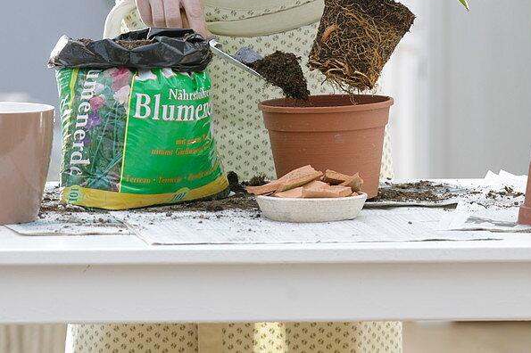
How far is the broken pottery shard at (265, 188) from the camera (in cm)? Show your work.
Endpoints: (246, 192), (281, 185)
Physical size: about 4.3 cm
Size in pixels = sqrt((281 - 246)^2 + (192 - 185)^2) = 36 px
Focal length: about 2770 px
Depth = focal length * physical size / size in pixels = 2770 * 4.3 / 36 = 330.9 cm
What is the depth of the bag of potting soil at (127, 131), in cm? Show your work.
Endpoints: (140, 30), (140, 208)
Physical size: about 22.3 cm
Size in pixels = 208 - 30 = 178 px
Depth = focal length * physical size / size in pixels = 2770 * 22.3 / 178 = 347.0 cm
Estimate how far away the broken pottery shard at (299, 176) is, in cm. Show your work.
Endpoints: (277, 191), (319, 170)
Physical size: about 5.8 cm
Size in pixels = sqrt((319 - 277)^2 + (191 - 170)^2) = 47 px
Depth = focal length * physical size / size in pixels = 2770 * 5.8 / 47 = 341.8 cm
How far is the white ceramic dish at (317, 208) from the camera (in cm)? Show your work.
Endpoints: (259, 210), (363, 208)
Physical size: about 12.7 cm
Size in pixels = sqrt((363 - 259)^2 + (210 - 208)^2) = 104 px
Depth = focal length * physical size / size in pixels = 2770 * 12.7 / 104 = 338.3 cm
